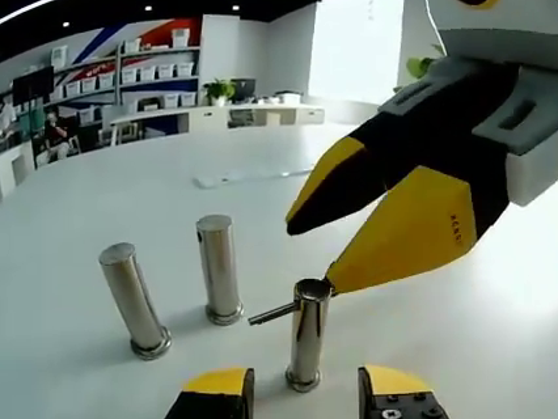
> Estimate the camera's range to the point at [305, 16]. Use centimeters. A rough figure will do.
392 centimeters.
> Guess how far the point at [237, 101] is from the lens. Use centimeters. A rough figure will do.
340 centimeters.
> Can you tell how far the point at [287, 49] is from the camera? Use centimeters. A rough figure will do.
449 centimeters.
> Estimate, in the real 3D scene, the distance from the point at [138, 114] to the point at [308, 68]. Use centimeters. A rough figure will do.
270 centimeters.
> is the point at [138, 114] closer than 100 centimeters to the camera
No.
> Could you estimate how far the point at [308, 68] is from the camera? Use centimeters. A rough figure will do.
413 centimeters.
